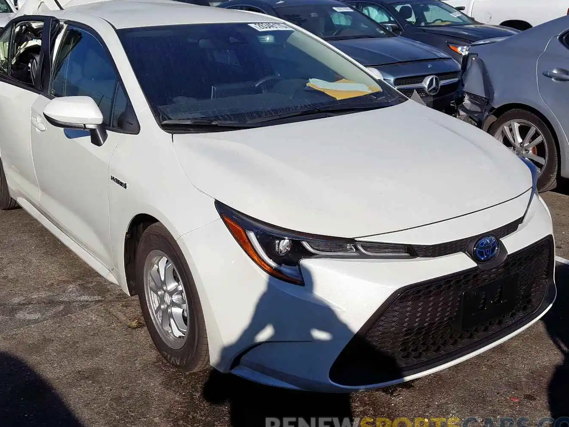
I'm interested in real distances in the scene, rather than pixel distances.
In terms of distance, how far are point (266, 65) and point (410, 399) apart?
6.62 ft

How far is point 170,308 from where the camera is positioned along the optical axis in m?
3.32

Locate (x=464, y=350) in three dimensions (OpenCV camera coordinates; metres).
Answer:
(0.75, 0.57, 2.95)

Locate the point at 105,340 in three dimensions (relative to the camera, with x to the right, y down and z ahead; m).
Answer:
(-0.95, 0.68, 3.76)

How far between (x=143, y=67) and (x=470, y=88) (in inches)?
142

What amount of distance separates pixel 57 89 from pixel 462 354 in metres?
2.85

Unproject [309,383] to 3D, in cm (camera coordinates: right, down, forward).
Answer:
(10, 66, 277)

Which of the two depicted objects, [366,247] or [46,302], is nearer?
[366,247]

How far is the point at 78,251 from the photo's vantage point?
4.13 m

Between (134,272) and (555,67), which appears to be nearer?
(134,272)

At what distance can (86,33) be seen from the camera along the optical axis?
13.4 feet

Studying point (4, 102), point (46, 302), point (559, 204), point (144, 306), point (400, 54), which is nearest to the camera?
point (144, 306)

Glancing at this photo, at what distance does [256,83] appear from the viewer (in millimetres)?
3929

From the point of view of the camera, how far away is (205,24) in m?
4.13

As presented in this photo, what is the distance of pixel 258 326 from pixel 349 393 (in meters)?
0.73

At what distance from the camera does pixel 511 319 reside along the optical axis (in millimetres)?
3168

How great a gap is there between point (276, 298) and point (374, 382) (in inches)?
20.2

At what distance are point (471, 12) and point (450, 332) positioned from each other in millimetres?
11918

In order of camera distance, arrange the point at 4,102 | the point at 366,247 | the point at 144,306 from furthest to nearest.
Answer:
the point at 4,102 → the point at 144,306 → the point at 366,247

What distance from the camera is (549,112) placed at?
18.2 feet

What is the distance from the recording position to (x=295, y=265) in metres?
2.73

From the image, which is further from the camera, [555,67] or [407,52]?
[407,52]

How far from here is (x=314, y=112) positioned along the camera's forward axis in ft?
12.3
